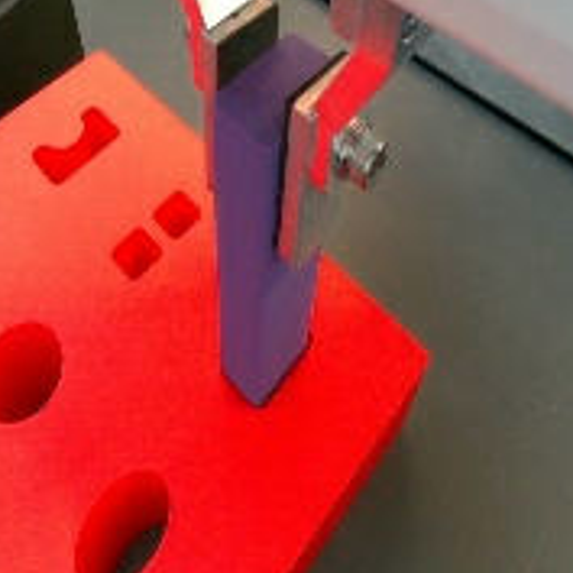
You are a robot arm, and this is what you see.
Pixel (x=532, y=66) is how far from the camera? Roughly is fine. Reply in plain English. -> Roughly 3 inches.
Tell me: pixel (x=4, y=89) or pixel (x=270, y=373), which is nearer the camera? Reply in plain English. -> Going with pixel (x=270, y=373).
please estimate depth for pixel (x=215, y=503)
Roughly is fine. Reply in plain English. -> It's about 7 inches away.
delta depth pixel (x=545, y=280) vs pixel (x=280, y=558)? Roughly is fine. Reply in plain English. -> by 5 inches
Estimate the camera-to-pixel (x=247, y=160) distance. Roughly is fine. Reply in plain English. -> It's roughly 5 inches from the lens.
